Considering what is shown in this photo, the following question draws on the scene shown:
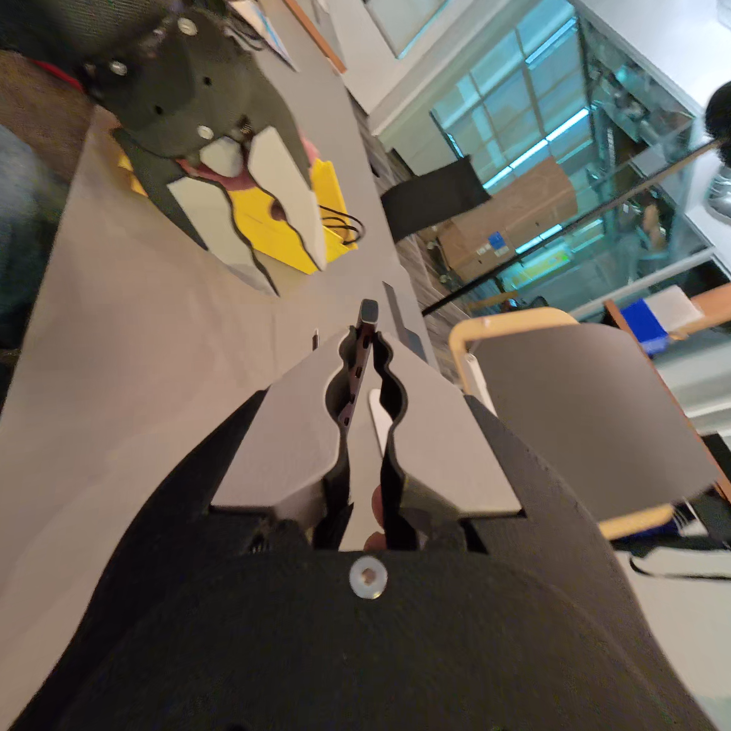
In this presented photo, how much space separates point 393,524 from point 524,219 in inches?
164.13

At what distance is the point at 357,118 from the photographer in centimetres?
430.4

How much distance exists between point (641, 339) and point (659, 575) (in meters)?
3.453

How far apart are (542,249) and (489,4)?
10.052ft

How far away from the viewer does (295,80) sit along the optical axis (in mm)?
958

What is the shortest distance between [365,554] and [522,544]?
3.0 cm

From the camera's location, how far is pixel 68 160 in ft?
3.377

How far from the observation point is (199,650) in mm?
42

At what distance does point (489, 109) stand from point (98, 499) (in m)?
6.631

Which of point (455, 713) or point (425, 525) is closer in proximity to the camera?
point (455, 713)

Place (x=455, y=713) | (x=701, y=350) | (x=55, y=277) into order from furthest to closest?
(x=701, y=350), (x=55, y=277), (x=455, y=713)

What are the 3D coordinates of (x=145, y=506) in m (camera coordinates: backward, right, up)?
(-0.064, -0.045, -0.029)

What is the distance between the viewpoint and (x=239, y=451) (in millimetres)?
76

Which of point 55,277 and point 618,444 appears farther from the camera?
point 618,444

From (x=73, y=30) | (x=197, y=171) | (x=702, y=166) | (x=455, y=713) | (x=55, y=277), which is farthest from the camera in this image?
(x=702, y=166)

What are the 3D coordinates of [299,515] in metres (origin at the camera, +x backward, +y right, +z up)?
(-0.066, -0.014, -0.032)

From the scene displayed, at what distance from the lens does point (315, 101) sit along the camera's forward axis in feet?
3.340

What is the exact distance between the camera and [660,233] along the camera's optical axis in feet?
13.095

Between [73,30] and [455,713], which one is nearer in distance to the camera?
[455,713]

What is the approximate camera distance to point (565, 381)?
48.1 cm

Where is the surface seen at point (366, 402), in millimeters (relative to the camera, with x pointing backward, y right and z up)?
(-529, 1, -63)

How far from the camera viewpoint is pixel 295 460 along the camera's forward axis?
73 mm

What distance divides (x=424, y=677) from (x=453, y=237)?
4.515 m
